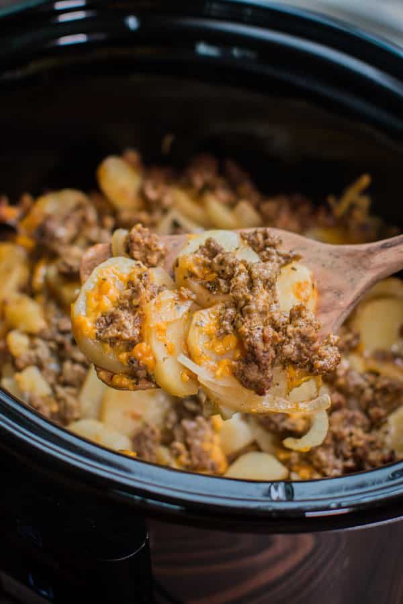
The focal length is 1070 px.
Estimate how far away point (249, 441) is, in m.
0.544
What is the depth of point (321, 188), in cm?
65.2
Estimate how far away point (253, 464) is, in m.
0.528
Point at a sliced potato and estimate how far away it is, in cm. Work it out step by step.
Pixel: (106, 302)
Edge pixels: (87, 357), (126, 258)
Apparent size = sqrt((126 - 87)^2 + (357 - 258)^2) = 106 px
Actual size: about 4.6 cm
Distance from the camera = focal length * actual size / apparent size = 1070 * 4.6 / 106 = 46.4 cm
